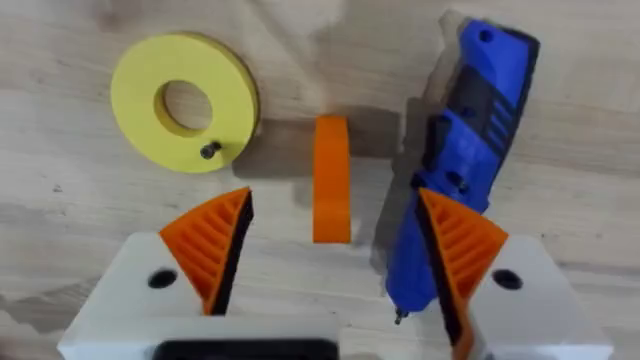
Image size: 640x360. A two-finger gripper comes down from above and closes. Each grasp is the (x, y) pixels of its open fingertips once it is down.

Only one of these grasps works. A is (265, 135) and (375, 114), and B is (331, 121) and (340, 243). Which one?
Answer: B

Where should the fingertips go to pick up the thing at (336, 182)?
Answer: [[294, 181], [368, 182]]

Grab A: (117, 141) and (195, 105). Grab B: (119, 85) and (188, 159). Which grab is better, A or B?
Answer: A

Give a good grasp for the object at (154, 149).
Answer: [[122, 33], [186, 99]]

